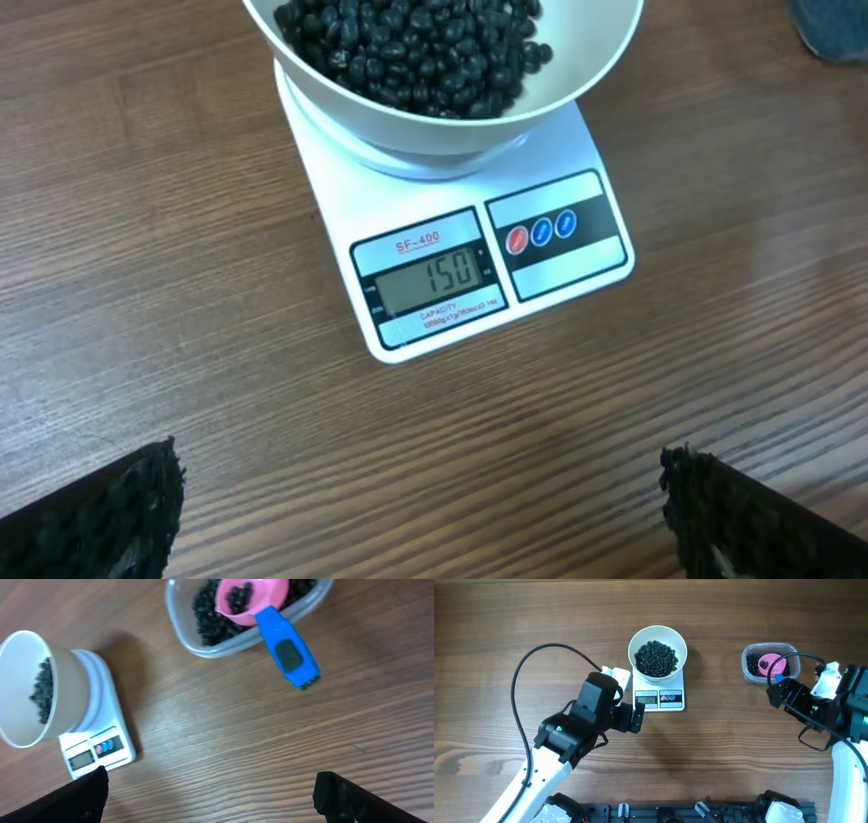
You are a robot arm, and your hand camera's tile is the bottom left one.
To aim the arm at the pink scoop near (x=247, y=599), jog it 3.6 cm right and 7.3 cm up.
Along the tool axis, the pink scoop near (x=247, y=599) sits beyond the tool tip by 20.3 cm.
